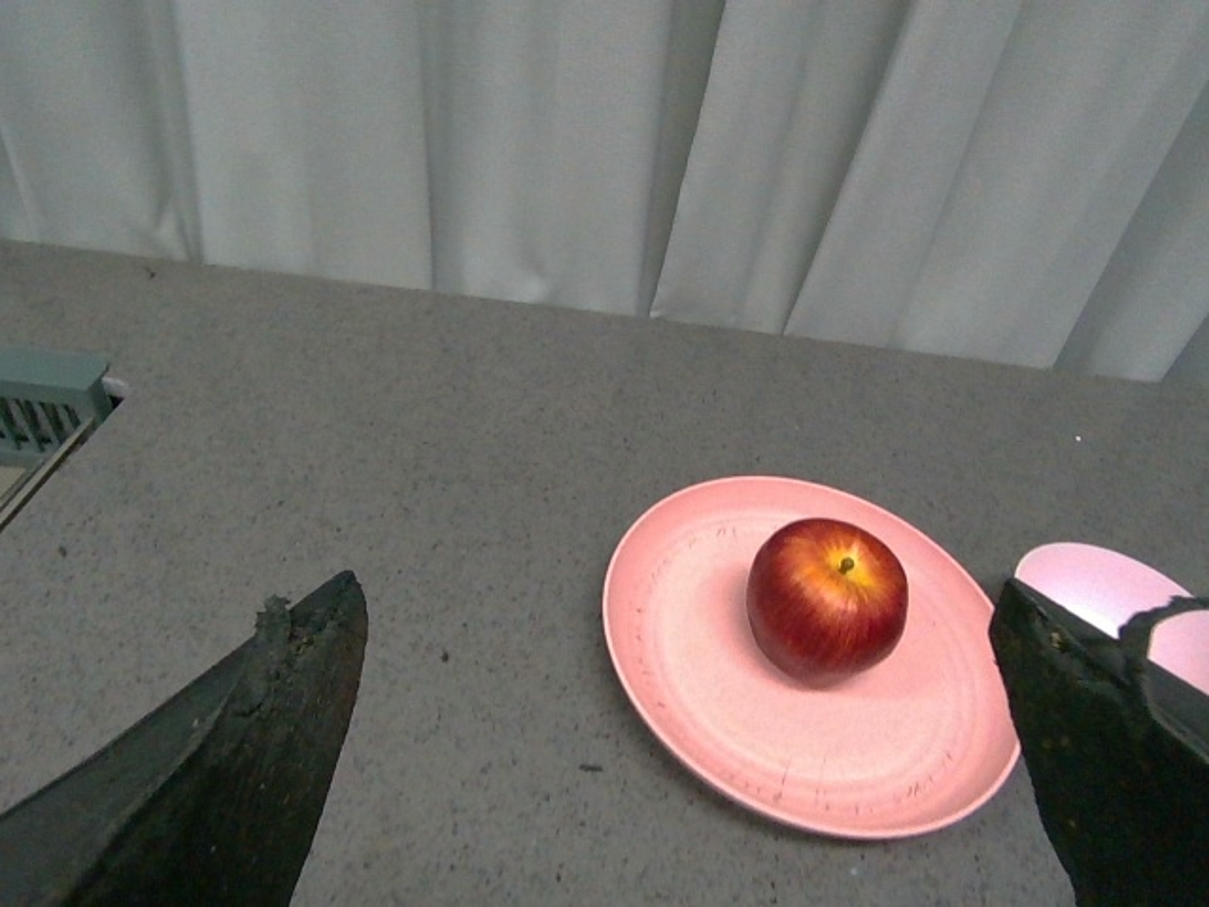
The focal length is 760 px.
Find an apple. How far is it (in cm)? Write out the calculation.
Location: (824, 581)
Endpoints: (827, 518), (827, 683)
Size in pixels = 683 - 518 = 165 px
Physical size ≈ 8.2 cm
Distance from the camera = focal length · physical size / size in pixels = 760 · 8.2 / 165 = 37.8 cm
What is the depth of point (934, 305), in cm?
68.3
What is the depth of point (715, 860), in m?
0.333
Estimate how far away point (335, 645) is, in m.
0.088
